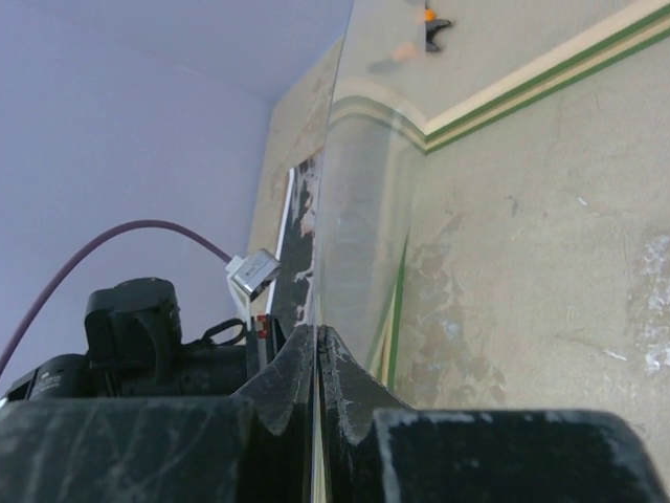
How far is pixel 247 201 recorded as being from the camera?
0.920 metres

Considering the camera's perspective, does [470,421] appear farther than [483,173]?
No

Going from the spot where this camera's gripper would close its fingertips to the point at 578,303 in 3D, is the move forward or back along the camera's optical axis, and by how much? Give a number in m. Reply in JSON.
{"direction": "forward", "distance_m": 0.136}

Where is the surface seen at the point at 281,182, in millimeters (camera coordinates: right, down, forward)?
(-96, -121, 805)

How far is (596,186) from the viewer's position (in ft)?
0.956

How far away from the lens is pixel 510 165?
14.07 inches

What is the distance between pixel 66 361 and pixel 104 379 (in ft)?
0.137

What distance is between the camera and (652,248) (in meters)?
0.254

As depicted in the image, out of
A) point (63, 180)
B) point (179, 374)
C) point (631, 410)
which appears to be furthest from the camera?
point (63, 180)

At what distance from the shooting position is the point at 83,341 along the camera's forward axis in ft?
2.435

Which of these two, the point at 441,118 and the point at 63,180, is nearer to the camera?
the point at 441,118

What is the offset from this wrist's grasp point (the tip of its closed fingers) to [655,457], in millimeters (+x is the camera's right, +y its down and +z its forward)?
(167, 75, 81)

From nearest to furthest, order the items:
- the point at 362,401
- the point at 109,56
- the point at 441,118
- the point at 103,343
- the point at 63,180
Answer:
the point at 362,401 → the point at 103,343 → the point at 441,118 → the point at 63,180 → the point at 109,56

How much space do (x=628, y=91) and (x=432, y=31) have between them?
255 millimetres

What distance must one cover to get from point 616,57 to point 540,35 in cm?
8.1

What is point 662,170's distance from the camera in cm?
26.0

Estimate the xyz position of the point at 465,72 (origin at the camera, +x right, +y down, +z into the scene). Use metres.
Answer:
(0.122, -0.167, 0.430)

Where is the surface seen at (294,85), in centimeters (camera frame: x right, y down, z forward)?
(-7.7, -31.5, 86.6)

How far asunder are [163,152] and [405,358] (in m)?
0.650

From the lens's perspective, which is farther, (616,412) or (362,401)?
(616,412)

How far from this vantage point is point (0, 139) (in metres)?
0.721

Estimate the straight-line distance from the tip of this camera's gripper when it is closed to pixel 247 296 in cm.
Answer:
27.3

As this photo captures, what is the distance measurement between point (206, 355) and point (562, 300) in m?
0.281

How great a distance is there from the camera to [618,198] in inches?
10.90

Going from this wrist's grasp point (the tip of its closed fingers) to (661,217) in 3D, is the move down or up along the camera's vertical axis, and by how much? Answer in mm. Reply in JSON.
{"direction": "up", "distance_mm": 47}

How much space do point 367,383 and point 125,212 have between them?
2.665 feet

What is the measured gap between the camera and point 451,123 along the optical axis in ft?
1.325
